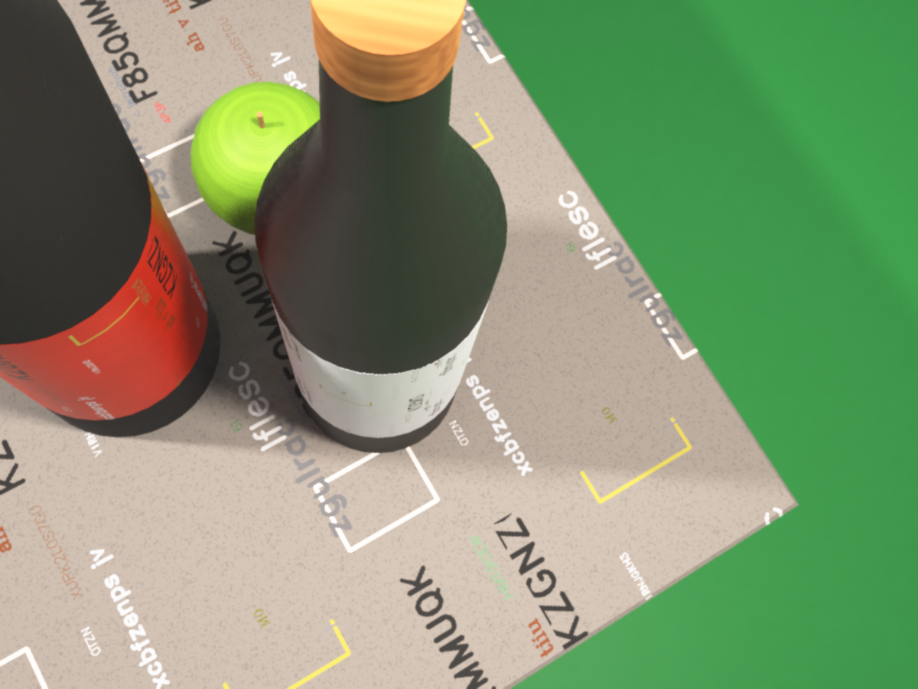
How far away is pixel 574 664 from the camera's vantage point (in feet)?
3.721

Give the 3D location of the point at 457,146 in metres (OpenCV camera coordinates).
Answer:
(-0.001, -0.052, 0.261)

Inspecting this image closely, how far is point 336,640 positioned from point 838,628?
90.7 centimetres

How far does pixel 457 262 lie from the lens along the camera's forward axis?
276 millimetres

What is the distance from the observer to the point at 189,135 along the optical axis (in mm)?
503

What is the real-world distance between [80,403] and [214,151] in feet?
0.410

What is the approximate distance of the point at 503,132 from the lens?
519mm

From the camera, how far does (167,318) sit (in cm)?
37.1

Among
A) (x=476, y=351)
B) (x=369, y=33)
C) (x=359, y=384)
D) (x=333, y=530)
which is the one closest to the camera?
(x=369, y=33)

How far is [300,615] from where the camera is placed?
444mm

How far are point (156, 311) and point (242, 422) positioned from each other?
119 mm

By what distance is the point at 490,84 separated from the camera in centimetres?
52.6

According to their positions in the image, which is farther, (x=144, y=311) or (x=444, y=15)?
(x=144, y=311)

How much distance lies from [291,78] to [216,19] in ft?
0.171

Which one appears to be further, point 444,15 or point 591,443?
point 591,443

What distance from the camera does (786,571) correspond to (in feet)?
3.885

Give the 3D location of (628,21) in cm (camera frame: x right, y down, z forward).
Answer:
(23.5, -44.8, 137.7)

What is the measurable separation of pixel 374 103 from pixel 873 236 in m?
1.252

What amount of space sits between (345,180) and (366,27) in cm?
6.0

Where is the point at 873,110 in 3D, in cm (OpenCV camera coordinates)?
(57.1, -32.2, 137.0)

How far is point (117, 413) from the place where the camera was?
41.4 cm

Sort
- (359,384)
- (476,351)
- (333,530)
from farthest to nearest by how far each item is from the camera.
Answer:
(476,351) > (333,530) > (359,384)
